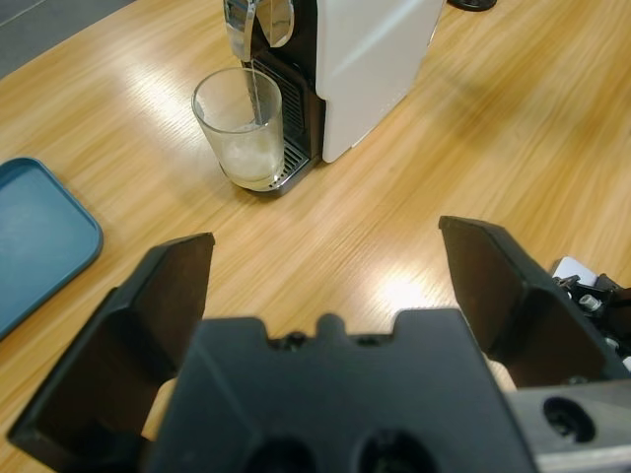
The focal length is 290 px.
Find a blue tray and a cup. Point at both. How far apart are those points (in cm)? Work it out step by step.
Blue tray: pixel (51, 238), depth ≈ 29.9 cm
Cup: pixel (238, 101), depth ≈ 28.5 cm
Offset in the image plane ≈ 23.9 cm
Depth offset = 29.9 - 28.5 = 1.4 cm
Straight-line distance = √(offset in the image plane² + depth offset²) = √(23.9² + 1.4²) = 23.9 cm
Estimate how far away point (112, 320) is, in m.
0.07
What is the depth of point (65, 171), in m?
0.33
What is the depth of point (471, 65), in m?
0.43
